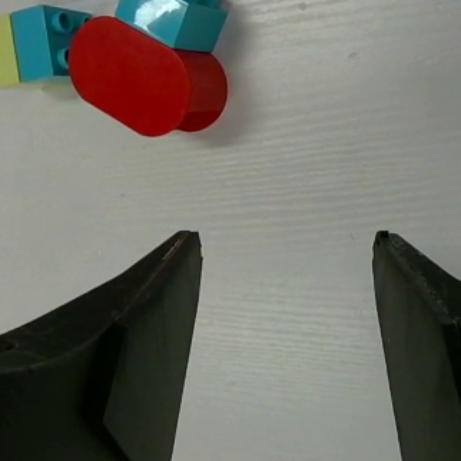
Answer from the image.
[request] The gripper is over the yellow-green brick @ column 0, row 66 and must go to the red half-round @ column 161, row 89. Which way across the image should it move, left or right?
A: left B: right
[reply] B: right
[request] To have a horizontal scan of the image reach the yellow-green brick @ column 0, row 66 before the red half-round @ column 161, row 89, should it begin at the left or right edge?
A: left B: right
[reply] A: left
